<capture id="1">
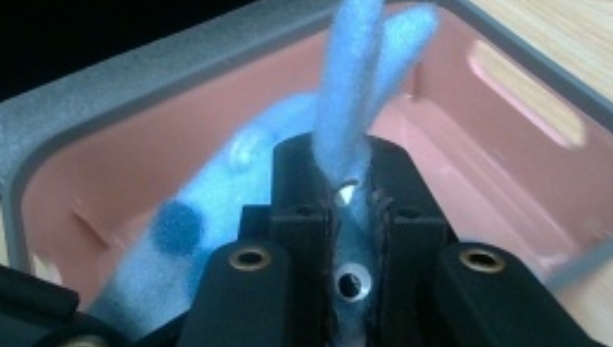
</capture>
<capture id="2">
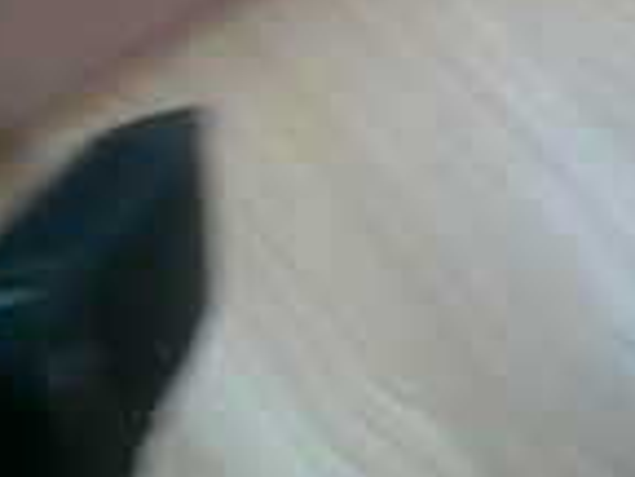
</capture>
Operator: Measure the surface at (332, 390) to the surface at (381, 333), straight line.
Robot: 0.7 in
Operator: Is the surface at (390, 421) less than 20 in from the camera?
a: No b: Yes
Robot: b
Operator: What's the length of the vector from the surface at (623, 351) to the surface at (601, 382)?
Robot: 0.4 in
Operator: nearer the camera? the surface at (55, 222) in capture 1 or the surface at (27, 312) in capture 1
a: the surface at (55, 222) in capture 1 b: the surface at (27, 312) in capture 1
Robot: b
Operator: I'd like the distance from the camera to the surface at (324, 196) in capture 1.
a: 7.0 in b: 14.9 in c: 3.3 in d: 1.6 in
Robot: c
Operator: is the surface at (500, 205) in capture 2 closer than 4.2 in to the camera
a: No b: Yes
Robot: a
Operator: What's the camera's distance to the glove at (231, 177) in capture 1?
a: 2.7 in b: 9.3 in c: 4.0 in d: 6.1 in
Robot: c
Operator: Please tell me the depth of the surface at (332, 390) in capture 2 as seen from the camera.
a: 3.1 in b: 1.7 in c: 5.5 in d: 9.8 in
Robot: d
